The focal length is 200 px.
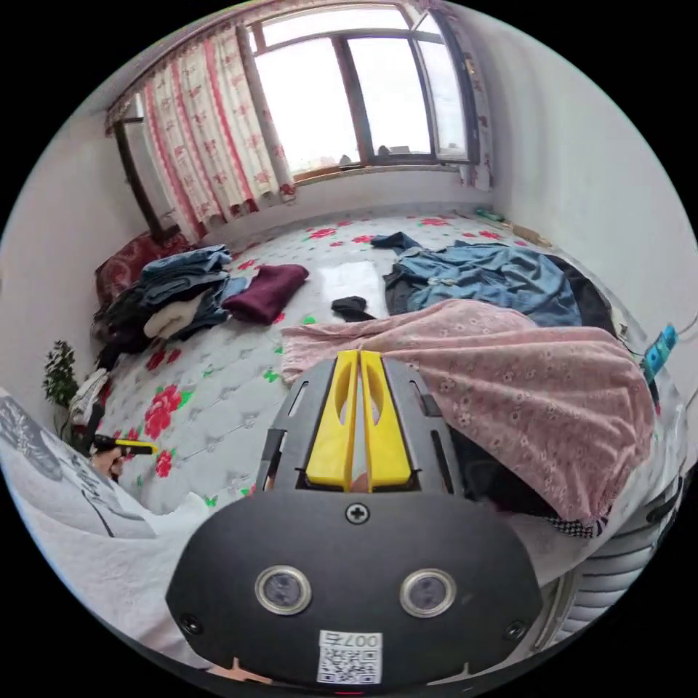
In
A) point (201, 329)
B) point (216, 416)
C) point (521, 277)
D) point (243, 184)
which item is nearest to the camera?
point (521, 277)

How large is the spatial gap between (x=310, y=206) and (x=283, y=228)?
28.6cm

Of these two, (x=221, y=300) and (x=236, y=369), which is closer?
(x=236, y=369)

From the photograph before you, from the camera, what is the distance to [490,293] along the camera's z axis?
386 mm

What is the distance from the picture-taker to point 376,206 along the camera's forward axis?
4.403ft

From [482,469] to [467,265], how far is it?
1.747 feet

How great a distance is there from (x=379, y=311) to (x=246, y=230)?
165.4cm

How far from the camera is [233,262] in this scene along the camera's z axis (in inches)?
47.88

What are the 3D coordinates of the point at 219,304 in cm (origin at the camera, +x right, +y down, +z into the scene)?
(-52.2, -21.0, 71.7)

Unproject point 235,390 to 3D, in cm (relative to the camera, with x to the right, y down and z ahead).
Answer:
(-29.1, 8.7, 47.6)

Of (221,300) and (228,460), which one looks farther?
(221,300)

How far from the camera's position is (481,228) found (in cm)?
98.7

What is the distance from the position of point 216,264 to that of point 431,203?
1.547 metres

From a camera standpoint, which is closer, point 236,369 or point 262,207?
point 236,369

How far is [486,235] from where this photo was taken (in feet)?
2.977

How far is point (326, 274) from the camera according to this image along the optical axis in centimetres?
79.5

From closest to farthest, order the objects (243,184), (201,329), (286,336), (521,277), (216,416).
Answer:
(521,277)
(216,416)
(286,336)
(201,329)
(243,184)

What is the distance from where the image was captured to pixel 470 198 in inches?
46.42

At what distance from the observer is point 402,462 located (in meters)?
0.062

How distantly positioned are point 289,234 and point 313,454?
1.650 meters

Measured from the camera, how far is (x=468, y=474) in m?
0.223

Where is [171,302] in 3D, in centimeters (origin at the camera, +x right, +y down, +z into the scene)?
(-69.1, -20.8, 60.4)

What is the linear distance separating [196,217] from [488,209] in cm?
257.4
